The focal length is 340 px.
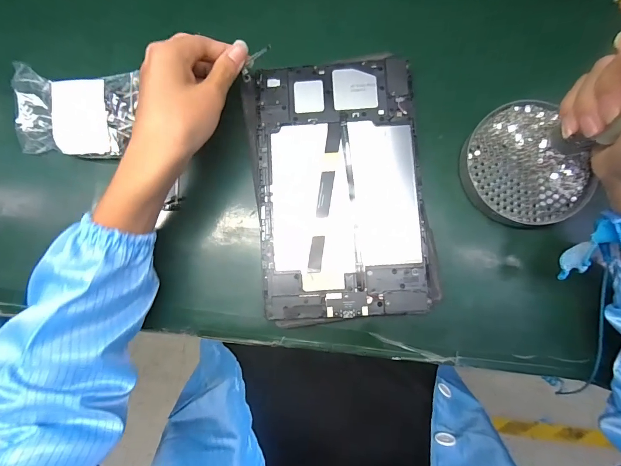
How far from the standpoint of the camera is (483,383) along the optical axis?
1069 millimetres

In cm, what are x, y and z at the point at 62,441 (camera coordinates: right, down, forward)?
(-17.3, 14.6, 24.1)

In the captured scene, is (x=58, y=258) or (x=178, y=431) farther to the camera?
(x=178, y=431)

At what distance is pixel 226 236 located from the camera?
33.5cm

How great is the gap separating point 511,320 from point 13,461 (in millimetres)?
394

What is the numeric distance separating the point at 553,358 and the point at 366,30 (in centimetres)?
38.9

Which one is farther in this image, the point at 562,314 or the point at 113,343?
the point at 562,314

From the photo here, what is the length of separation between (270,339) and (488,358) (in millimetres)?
199

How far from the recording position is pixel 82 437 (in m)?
0.250

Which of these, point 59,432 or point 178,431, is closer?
point 59,432

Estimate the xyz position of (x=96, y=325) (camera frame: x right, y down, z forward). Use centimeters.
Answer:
(-16.4, 7.2, 26.5)

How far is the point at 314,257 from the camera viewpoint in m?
0.314

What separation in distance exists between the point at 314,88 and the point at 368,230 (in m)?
0.147

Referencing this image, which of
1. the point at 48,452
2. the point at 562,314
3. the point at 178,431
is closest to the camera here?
the point at 48,452

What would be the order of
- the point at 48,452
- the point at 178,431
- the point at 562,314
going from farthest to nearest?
the point at 178,431
the point at 562,314
the point at 48,452

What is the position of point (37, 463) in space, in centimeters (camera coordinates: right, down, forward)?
(-17.9, 15.1, 22.5)

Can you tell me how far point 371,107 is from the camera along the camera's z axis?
32.7 cm

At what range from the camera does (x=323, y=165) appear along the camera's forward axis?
0.322 meters

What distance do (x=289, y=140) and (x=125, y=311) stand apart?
208mm

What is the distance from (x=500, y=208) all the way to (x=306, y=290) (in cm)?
19.2

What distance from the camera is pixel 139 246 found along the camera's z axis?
27.2cm

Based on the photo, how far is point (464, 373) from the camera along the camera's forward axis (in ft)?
3.575

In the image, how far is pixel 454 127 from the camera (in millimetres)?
338
